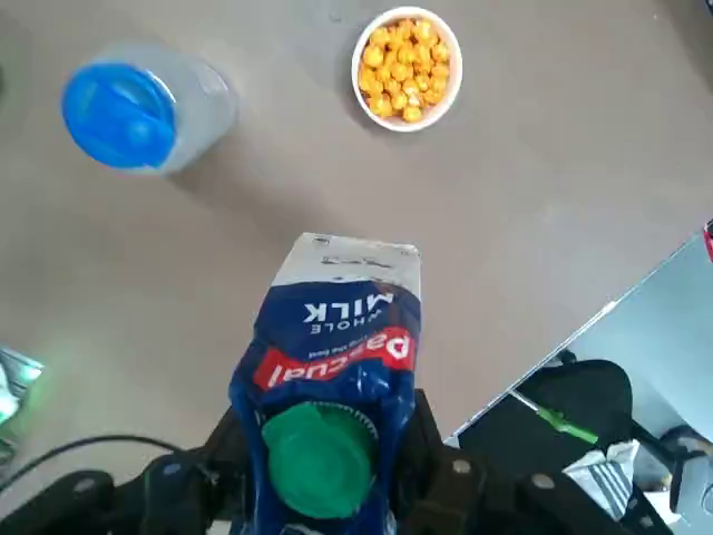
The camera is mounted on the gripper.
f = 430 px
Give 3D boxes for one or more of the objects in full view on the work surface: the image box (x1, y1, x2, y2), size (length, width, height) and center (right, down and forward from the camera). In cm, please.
- clear bottle with blue lid: [61, 43, 237, 174], [7.9, 7.1, 25.0], [-15.4, -14.0, 37.5] cm

